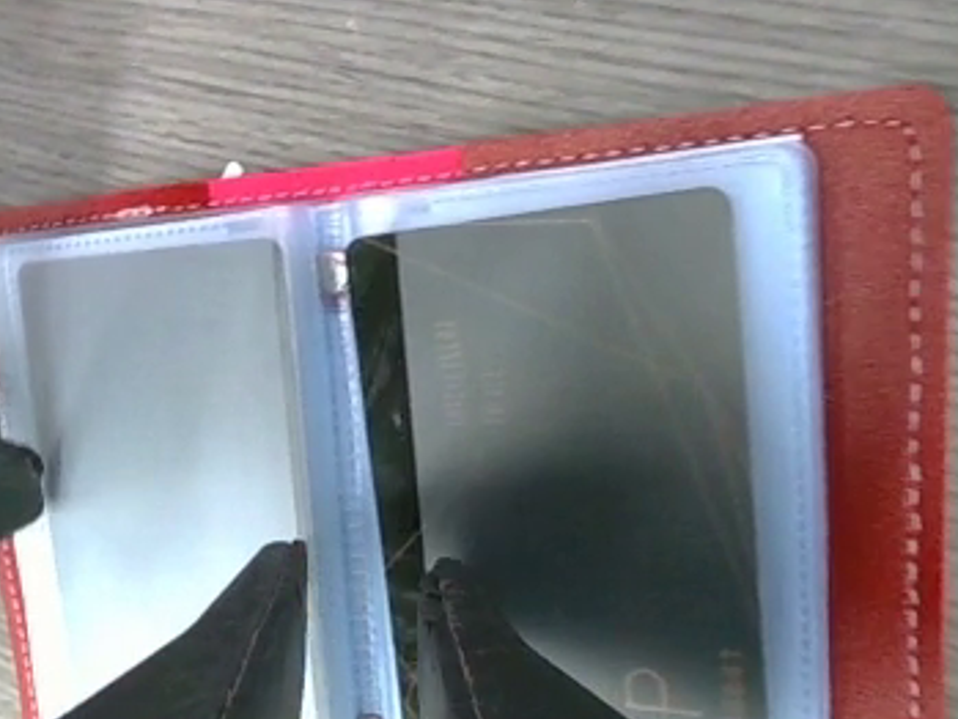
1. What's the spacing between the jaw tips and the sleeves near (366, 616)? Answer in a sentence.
From the fingertips, the distance to the sleeves near (366, 616) comes to 13 millimetres.
